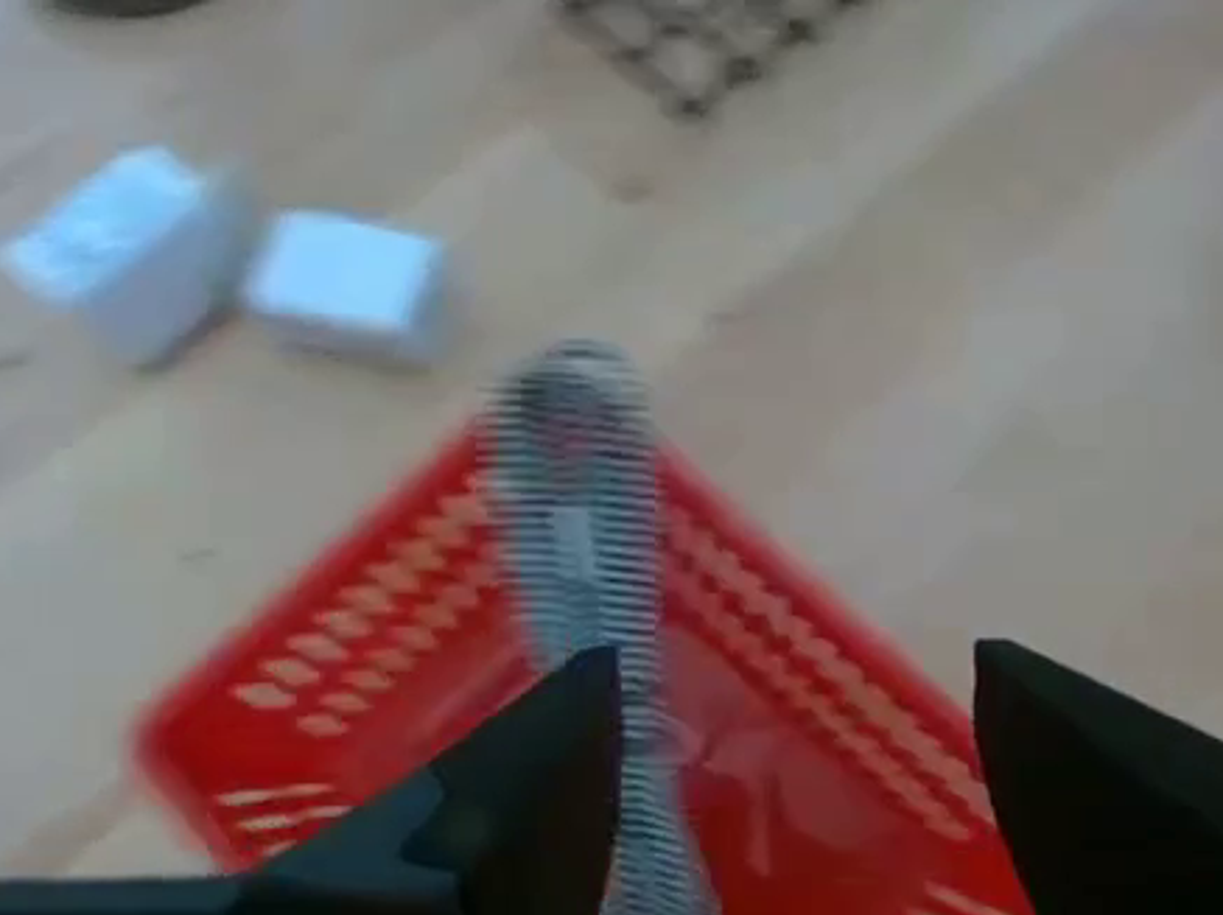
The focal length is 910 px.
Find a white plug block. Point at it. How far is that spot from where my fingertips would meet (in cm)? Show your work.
Where the fingertips would meet: at (791, 671), depth ≈ 11.0 cm
White plug block: at (130, 256), depth ≈ 22.8 cm
Ahead = object depth - fingertip depth = 22.8 - 11.0 = 11.8 cm
Right of the fingertips ≈ -15.6 cm
Down from the fingertips ≈ -8.4 cm
Distance = √(ahead² + right² + down²) = √(11.8² + (-15.6)² + (-8.4)²) = 21.3 cm
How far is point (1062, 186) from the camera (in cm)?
29.0
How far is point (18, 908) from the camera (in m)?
0.035
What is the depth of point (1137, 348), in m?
0.270
